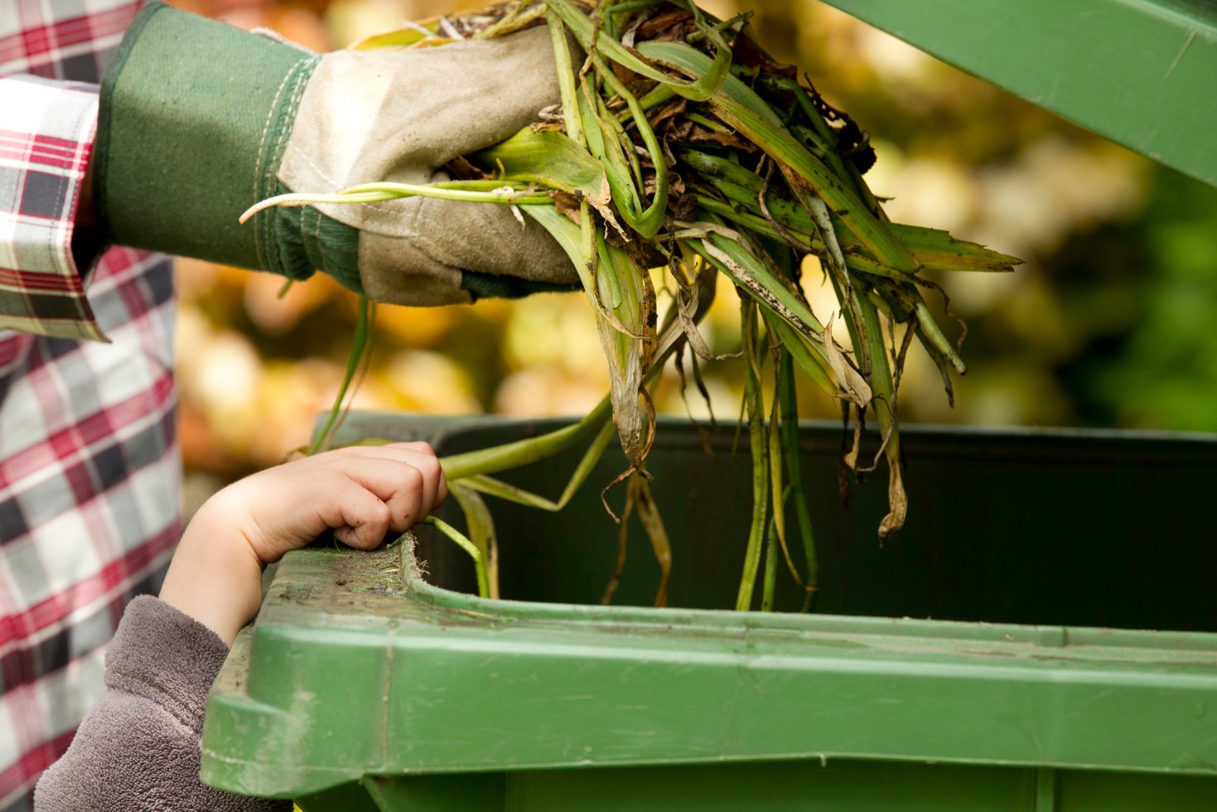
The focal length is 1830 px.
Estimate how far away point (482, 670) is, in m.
0.614
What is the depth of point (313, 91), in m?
0.792
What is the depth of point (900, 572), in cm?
103.0
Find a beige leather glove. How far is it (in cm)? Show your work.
Position in the image: (412, 148)
Opposite edges: (396, 51), (464, 300)
Size in pixels = √((464 − 396)² + (300 − 51)²) = 258 px
Actual size ≈ 11.0 cm
Depth = focal length × actual size ÷ size in pixels = 1830 × 11.0 ÷ 258 = 78.0 cm
